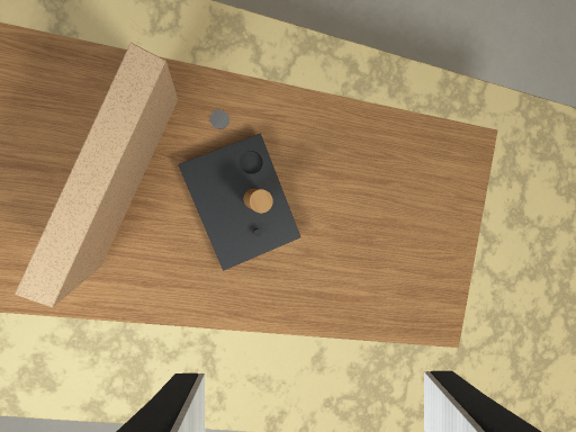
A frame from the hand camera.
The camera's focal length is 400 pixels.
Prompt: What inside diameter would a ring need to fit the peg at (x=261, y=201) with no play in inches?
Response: 1.0 inches

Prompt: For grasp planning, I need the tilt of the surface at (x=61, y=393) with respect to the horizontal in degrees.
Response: 0°

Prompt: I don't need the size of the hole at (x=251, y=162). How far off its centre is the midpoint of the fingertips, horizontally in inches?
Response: 3.7 inches

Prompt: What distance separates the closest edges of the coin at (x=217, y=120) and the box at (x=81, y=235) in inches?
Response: 1.7 inches

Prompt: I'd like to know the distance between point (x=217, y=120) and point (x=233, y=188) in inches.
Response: 3.5 inches

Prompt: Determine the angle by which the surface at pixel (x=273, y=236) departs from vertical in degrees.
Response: 90°

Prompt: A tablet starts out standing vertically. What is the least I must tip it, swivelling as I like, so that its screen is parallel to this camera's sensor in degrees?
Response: 77°

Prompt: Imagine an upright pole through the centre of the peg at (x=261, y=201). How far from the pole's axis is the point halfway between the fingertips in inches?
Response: 2.1 inches

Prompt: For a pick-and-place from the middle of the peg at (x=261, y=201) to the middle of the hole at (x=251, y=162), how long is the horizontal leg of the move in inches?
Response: 1.8 inches

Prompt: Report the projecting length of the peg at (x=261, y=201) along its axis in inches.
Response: 2.6 inches

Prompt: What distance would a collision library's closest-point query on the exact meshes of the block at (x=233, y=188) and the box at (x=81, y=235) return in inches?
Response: 1.3 inches

